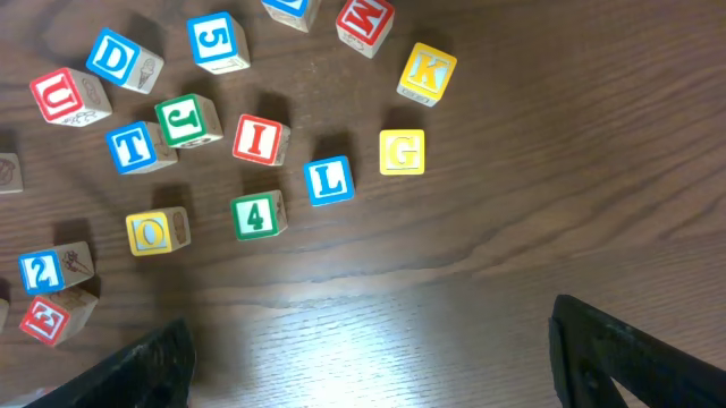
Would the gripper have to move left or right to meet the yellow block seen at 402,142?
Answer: right
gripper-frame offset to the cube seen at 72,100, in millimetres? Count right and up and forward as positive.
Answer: (-201, +31, +187)
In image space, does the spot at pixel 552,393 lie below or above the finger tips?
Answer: below
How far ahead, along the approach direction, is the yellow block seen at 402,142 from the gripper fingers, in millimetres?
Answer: 174
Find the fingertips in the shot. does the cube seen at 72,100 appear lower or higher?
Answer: higher
